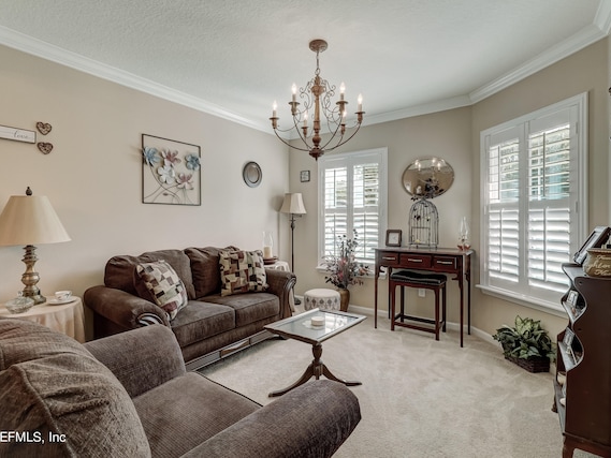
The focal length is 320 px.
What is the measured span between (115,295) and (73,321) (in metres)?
0.32

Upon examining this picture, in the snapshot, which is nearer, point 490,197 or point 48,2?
point 48,2

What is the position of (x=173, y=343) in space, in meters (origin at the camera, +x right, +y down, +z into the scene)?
(-0.73, 0.64, 1.74)

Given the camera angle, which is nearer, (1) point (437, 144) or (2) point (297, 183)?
(1) point (437, 144)

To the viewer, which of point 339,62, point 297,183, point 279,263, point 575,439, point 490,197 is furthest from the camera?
point 297,183

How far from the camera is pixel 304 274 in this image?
494 centimetres

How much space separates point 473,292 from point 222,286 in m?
2.73

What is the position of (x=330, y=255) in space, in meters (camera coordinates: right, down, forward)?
(0.35, 0.39, 4.69)

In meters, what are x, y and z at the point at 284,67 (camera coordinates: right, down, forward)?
(-0.20, -1.45, 2.85)

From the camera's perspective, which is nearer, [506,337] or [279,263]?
[506,337]

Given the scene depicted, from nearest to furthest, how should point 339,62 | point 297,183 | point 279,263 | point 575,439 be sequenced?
point 575,439 → point 339,62 → point 279,263 → point 297,183

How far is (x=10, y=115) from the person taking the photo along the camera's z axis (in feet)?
7.54

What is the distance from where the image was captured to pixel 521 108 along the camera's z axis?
3.04 m

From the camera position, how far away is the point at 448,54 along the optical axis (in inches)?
107

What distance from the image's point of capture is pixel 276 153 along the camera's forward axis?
4.86 metres

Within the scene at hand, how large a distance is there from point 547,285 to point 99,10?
3945mm

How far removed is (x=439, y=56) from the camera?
2.75 metres

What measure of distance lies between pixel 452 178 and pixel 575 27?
164cm

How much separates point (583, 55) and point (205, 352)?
3.75m

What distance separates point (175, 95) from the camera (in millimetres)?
3395

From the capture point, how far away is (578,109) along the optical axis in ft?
8.34

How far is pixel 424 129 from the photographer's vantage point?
394 centimetres

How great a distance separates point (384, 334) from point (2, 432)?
11.5ft
